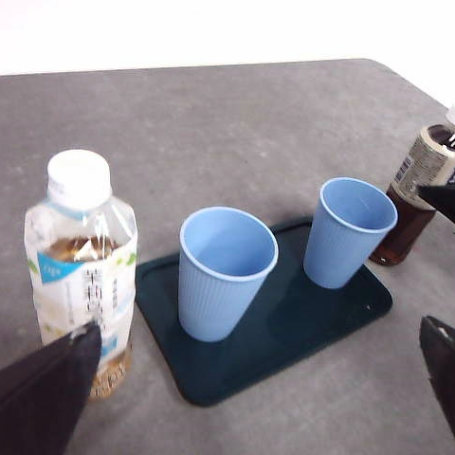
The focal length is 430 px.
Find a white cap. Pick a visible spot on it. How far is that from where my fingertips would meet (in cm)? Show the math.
Where the fingertips would meet: at (265, 331), depth ~ 12.3 cm
White cap: at (79, 172), depth ~ 22.7 cm
Forward = object depth - fingertip depth = 22.7 - 12.3 = 10.4 cm
Right of the fingertips ~ -9.7 cm
Down from the fingertips ~ -5.9 cm
Total distance = sqrt(forward**2 + right**2 + down**2) = sqrt(10.4**2 + (-9.7)**2 + (-5.9)**2) = 15.4 cm
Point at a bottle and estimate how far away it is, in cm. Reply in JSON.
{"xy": [81, 231], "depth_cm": 24.0}
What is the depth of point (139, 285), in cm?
43.8
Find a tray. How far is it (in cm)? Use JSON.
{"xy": [294, 318], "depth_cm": 45.8}
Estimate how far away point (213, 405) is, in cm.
37.2
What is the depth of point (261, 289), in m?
0.475
